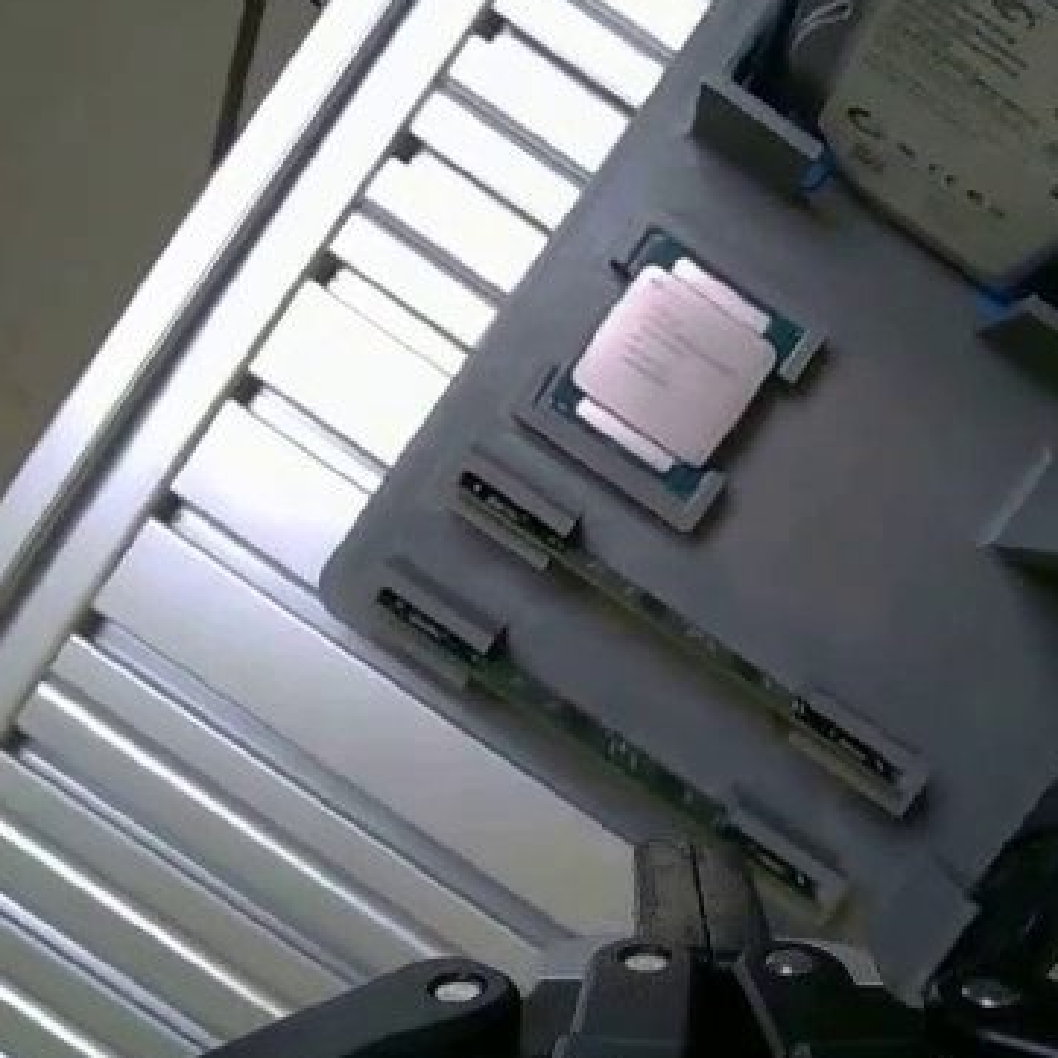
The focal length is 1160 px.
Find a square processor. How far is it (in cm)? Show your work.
Position in the image: (676, 363)
Edges: (608, 313), (747, 405)
Size in pixels = sqrt((747 - 608)**2 + (405 - 313)**2) = 167 px
True size ~ 4.3 cm
Depth = focal length * true size / size in pixels = 1160 * 4.3 / 167 = 29.9 cm
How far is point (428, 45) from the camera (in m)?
0.32
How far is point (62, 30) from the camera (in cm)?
128.5
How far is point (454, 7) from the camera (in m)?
0.32
